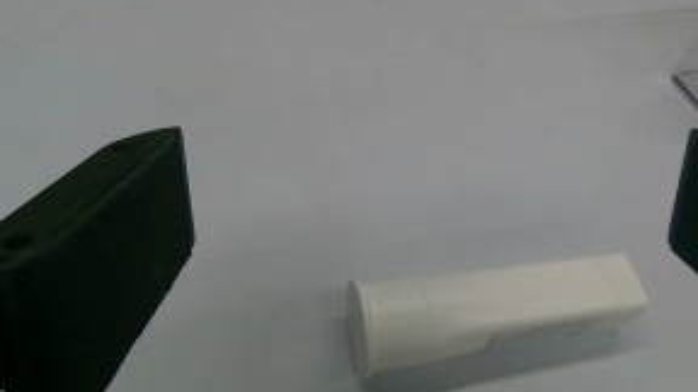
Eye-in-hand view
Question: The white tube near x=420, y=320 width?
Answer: 2.1 cm

